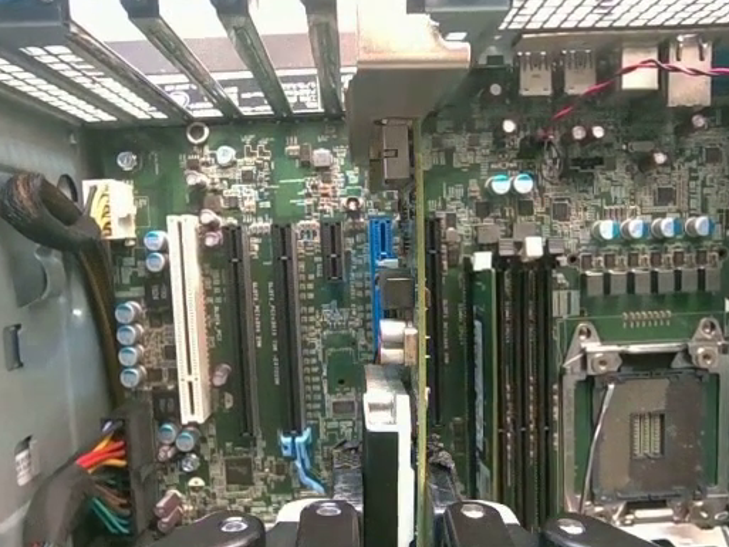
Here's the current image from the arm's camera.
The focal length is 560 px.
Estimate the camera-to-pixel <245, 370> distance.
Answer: Measured from the camera, pixel <245, 370> is 241 millimetres away.
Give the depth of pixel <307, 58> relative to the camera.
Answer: Looking through the camera, pixel <307, 58> is about 238 millimetres away.
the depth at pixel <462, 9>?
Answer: Pixel <462, 9> has a depth from the camera of 131 millimetres.
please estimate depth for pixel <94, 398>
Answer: Pixel <94, 398> lies at roughly 231 millimetres from the camera.
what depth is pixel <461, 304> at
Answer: Pixel <461, 304> lies at roughly 242 millimetres from the camera.
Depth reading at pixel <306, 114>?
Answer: Seen from the camera, pixel <306, 114> lies at a depth of 234 millimetres.
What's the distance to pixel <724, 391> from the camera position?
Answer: The estimated depth of pixel <724, 391> from the camera is 247 millimetres.
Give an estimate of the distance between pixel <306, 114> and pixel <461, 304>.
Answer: Straight-line distance, pixel <306, 114> to pixel <461, 304>: 103 millimetres.
